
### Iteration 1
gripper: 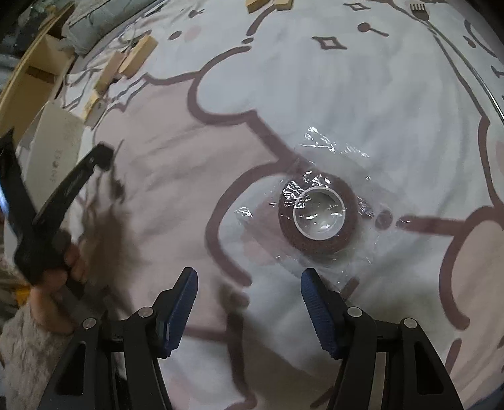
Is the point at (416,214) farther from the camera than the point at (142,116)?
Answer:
Nope

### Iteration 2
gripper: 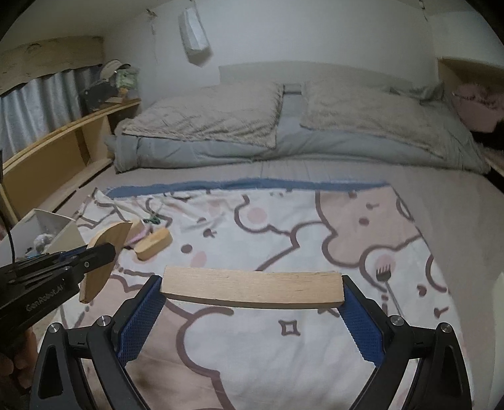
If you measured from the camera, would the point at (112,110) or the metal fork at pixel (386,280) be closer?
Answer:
the metal fork at pixel (386,280)
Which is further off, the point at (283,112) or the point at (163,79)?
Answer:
I think the point at (163,79).
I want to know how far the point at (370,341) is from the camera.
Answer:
The point at (370,341) sits about 0.060 m away.
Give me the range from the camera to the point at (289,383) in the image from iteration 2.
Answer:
Estimated at 0.164 m.
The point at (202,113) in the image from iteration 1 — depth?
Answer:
0.171 m.
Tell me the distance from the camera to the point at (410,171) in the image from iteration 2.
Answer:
It's about 0.595 m away.
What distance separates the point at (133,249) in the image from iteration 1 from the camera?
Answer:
Depth: 0.181 m.
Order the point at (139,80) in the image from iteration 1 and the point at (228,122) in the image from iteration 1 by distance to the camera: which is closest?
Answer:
the point at (228,122) in the image from iteration 1
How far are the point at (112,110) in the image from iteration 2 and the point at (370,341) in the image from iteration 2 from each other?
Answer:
~1.293 m
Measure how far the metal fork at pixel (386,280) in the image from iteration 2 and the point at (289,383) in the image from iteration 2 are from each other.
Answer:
Estimated: 0.217 m.
